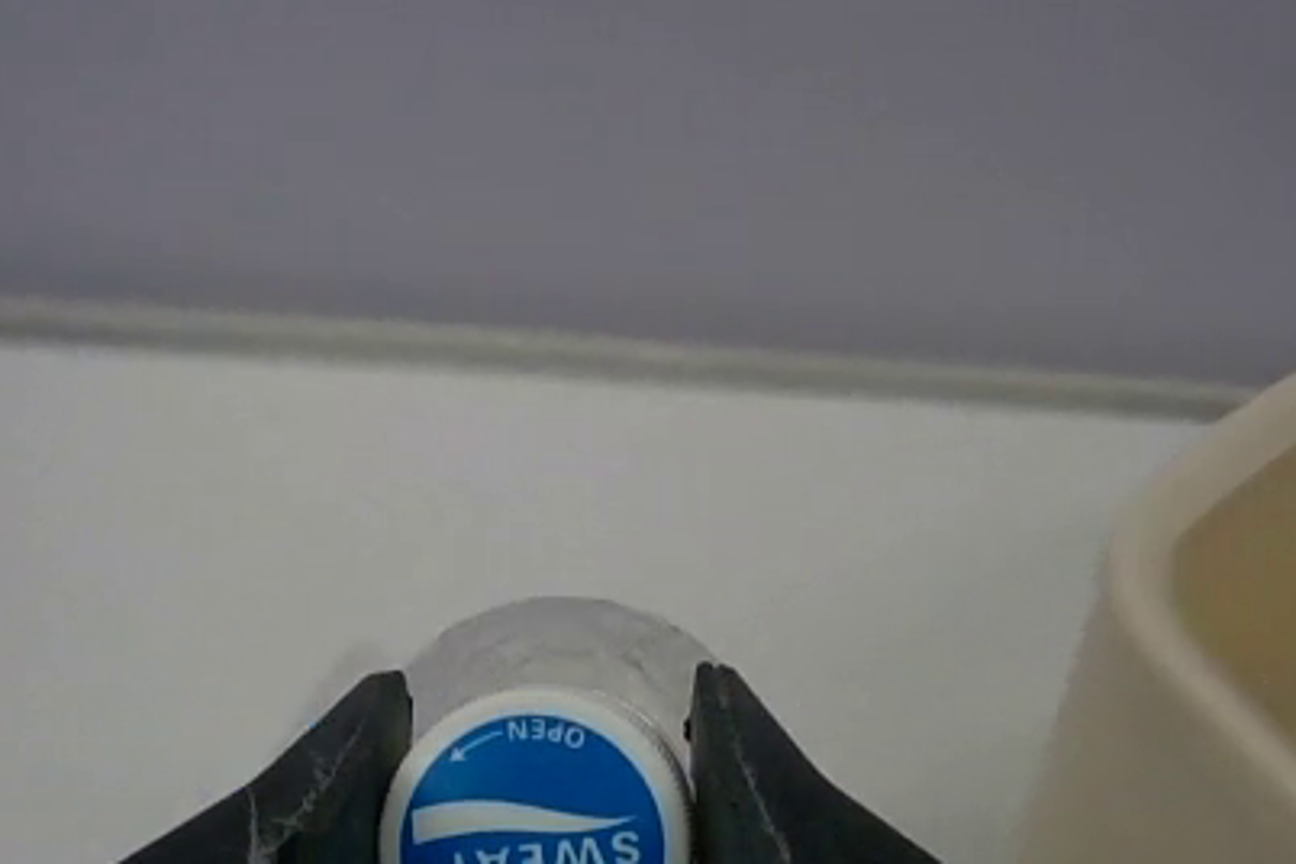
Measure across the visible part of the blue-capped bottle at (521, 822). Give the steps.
True span ≈ 2.8 cm
Opposite edges: (381, 818), (691, 827)
Span in pixels = sqrt((691 - 381)^2 + (827 - 818)^2) = 310 px
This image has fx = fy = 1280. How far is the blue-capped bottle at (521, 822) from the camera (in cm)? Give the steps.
Depth = focal length * true span / span in pixels = 1280 * 2.8 / 310 = 11.6 cm
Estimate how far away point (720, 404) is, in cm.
55.2
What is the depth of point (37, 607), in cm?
49.3
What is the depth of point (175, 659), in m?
0.479
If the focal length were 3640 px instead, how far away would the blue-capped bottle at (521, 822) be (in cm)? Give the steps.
Depth = focal length * true span / span in pixels = 3640 * 2.8 / 310 = 32.9 cm
